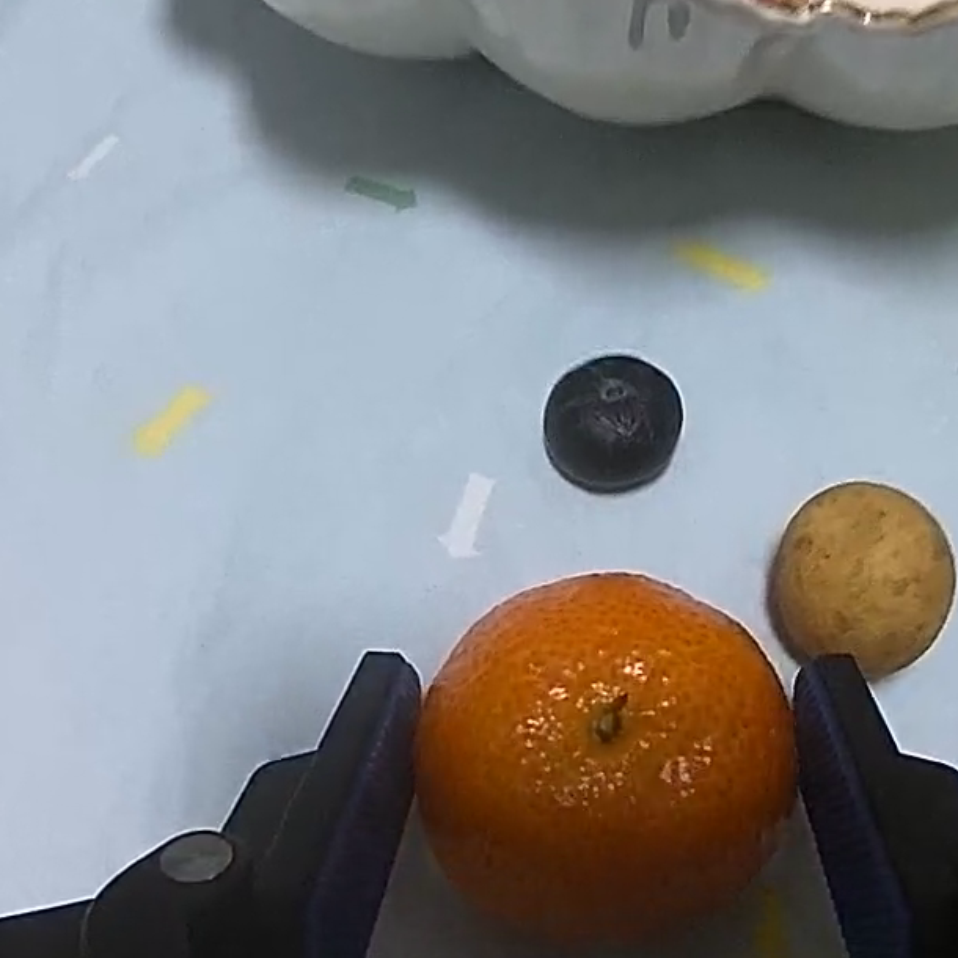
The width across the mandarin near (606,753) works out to 4.4 cm.
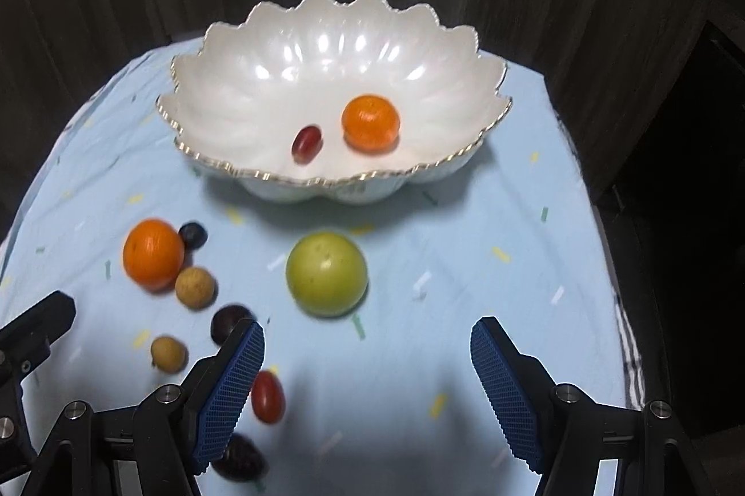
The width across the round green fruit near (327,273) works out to 4.6 cm.
